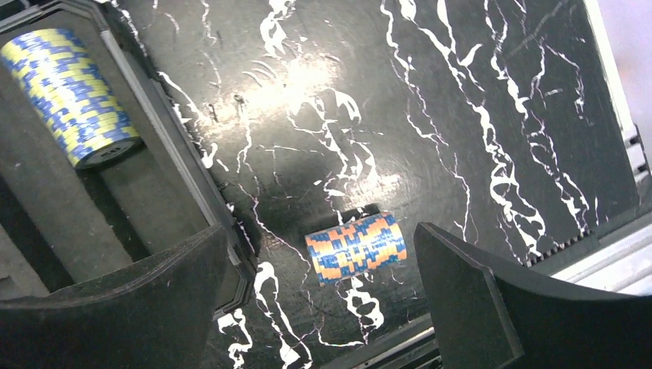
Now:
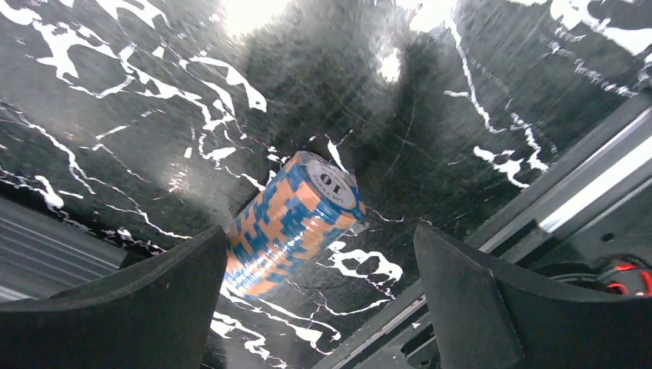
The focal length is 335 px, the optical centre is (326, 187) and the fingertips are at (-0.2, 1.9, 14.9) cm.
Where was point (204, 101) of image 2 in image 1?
[347, 163]
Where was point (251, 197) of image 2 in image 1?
[330, 226]
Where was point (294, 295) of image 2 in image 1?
[303, 312]
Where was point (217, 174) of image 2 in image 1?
[323, 203]
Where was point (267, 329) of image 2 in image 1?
[261, 336]
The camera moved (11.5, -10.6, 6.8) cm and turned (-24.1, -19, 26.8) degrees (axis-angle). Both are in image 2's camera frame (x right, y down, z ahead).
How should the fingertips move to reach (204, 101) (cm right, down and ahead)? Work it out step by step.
In image 1: (347, 163)
Lens distortion: small
With the camera's turn undone = (347, 163) rotated by (24.1, 19, -26.8) degrees = (419, -35)
Disparity in x = 419 - 204 = 215 px
Pixels from centre = 419 - 326 = 93 px
Depth = (focal length · move right - pixels from centre · move ahead) / disparity = (335 · 11.5 - 93 · 6.8) / 215 = (3852.5 - 632.4) / 215 = 3220.1 / 215 = 15.0 cm
Right of the camera = (x - centre x) · depth / focal length = (204 - 326) · 15.0 / 335 = -5.5 cm
Down from the camera = (y - centre y) · depth / focal length = (101 - 187) · 15.0 / 335 = -3.9 cm
From the fingertips = (right, down, depth) - fingertips = (-5.5, -3.9, 15.0) - (-0.2, 1.9, 14.9) = (-5.3, -5.8, 0.1) cm
Between the fingers? no
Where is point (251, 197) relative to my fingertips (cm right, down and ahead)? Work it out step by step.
In image 1: (330, 226)
Lens distortion: small
With the camera's turn undone = (330, 226) rotated by (24.1, 19, -26.8) degrees = (430, 48)
Disparity in x = 430 - 251 = 179 px
Pixels from centre = 430 - 326 = 104 px
Depth = (focal length · move right - pixels from centre · move ahead) / disparity = (335 · 11.5 - 104 · 6.8) / 179 = (3852.5 - 707.2) / 179 = 3145.3 / 179 = 17.6 cm
Right of the camera = (x - centre x) · depth / focal length = (251 - 326) · 17.6 / 335 = -3.9 cm
Down from the camera = (y - centre y) · depth / focal length = (197 - 187) · 17.6 / 335 = 0.5 cm
From the fingertips = (right, down, depth) - fingertips = (-3.9, 0.5, 17.6) - (-0.2, 1.9, 14.9) = (-3.7, -1.4, 2.7) cm
Between the fingers? no
